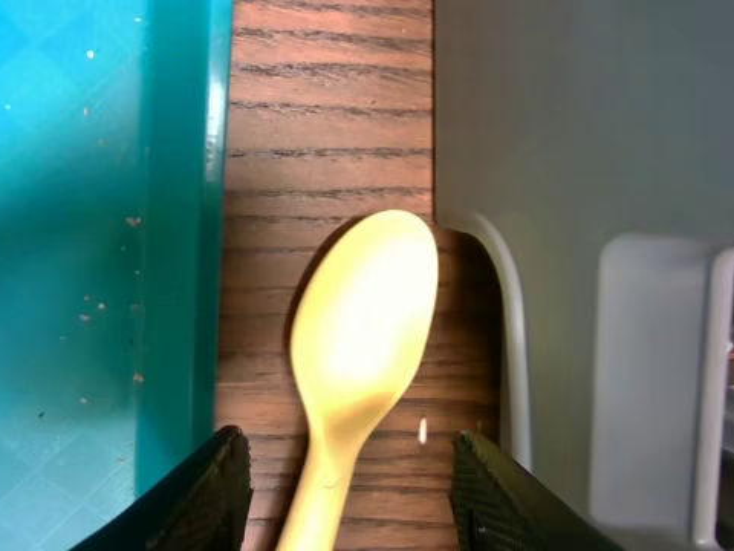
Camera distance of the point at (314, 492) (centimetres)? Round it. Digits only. 12
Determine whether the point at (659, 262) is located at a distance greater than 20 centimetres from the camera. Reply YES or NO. NO
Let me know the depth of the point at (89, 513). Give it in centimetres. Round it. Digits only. 11
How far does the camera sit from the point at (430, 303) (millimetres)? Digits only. 120
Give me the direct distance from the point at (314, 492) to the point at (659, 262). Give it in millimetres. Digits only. 88
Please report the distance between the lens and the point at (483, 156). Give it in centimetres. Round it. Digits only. 11
